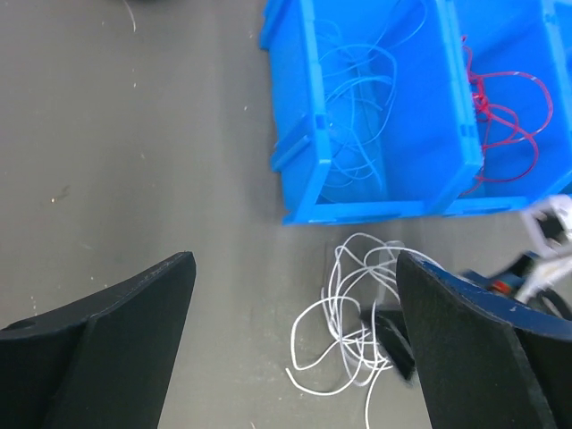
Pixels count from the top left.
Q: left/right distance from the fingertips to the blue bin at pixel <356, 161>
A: Right 0.070 meters
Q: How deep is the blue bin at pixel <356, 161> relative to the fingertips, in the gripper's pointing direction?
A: 0.218 meters
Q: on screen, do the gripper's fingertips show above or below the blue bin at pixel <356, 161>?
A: Below
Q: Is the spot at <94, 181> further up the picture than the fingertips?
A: Yes
